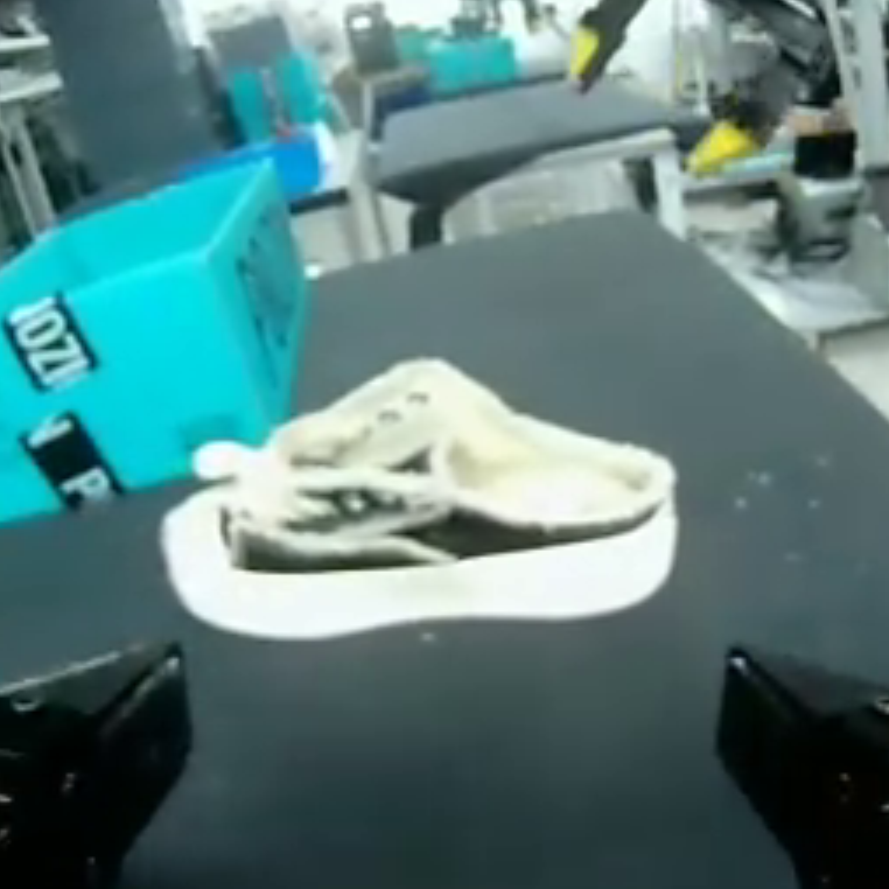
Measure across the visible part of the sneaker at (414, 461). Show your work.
Physical size ≈ 12.4 cm
Edge pixels: (408, 365), (425, 617)
Size in the image = √((425 - 408)² + (617 - 365)²) = 253 px
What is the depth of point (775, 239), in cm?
242.8
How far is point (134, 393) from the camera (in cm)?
48.4
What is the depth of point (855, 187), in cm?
212.4
